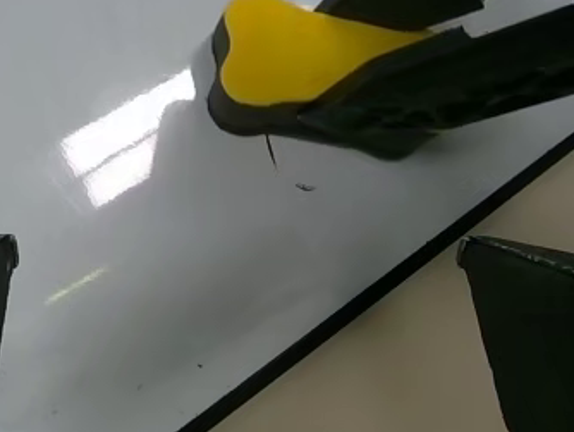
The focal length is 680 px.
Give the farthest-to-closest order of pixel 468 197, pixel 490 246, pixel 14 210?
pixel 468 197, pixel 14 210, pixel 490 246

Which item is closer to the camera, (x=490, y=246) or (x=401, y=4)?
(x=490, y=246)

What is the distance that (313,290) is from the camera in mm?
195

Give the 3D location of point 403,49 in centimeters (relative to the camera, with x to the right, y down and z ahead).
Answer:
(2.8, -4.1, 17.1)

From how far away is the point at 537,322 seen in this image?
0.299 ft

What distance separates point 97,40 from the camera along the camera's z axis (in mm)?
185

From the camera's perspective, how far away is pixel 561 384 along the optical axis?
0.085 m

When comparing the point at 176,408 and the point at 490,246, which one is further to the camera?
the point at 176,408

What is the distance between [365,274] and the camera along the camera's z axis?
202 mm

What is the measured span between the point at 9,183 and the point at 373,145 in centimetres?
10.4

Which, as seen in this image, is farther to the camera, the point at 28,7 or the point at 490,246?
the point at 28,7

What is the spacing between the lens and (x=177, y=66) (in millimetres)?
193

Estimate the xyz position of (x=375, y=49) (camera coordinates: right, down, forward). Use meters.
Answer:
(0.024, -0.046, 0.191)

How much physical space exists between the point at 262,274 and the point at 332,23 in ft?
0.235

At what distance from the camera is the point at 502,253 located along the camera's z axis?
10.1 centimetres

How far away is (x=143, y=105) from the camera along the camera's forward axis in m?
0.186

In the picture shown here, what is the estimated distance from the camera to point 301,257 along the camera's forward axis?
0.195m

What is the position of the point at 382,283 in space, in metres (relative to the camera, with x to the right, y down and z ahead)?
(0.027, 0.019, 0.204)

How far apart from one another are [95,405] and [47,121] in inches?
2.92

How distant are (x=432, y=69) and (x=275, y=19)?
1.78 inches

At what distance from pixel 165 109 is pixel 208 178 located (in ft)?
0.076

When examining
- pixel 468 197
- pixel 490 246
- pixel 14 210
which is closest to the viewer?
pixel 490 246

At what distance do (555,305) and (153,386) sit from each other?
0.361 feet
